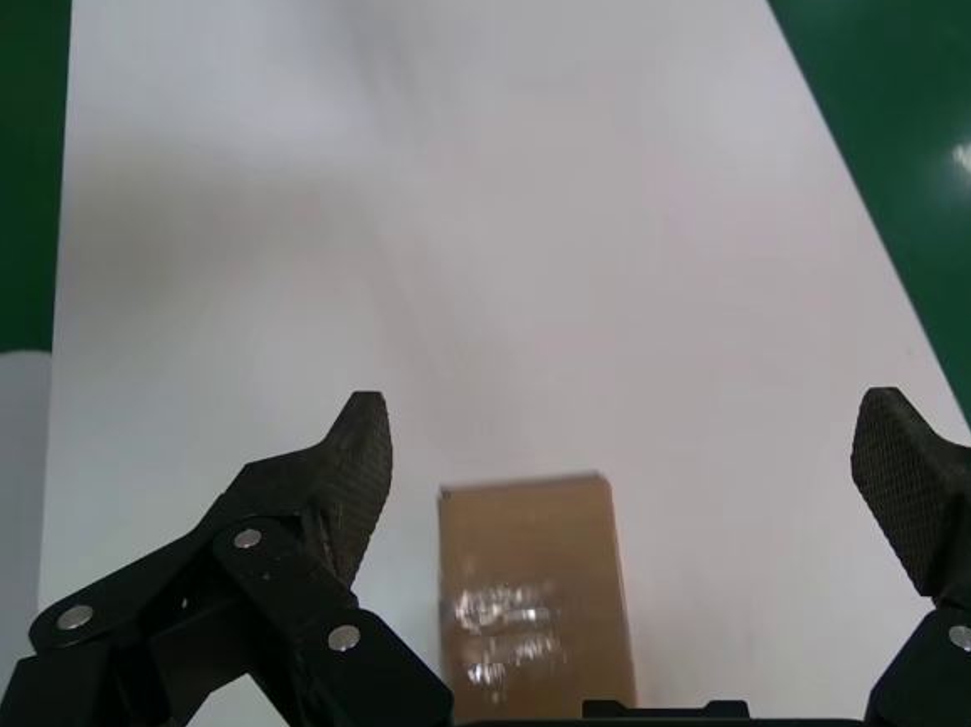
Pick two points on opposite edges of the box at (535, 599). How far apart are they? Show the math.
Actual span ≈ 5.0 cm
Edges: (440, 608), (622, 591)
Span in the image = √((622 - 440)² + (608 - 591)²) = 183 px
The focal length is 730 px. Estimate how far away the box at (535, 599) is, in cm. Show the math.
Distance = focal length · actual span / span in the image = 730 · 5.0 / 183 = 19.9 cm
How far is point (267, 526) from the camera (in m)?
0.10
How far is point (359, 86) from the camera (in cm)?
55.8
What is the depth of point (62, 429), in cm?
46.9
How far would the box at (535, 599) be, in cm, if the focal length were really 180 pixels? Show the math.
Distance = focal length · actual span / span in the image = 180 · 5.0 / 183 = 4.9 cm
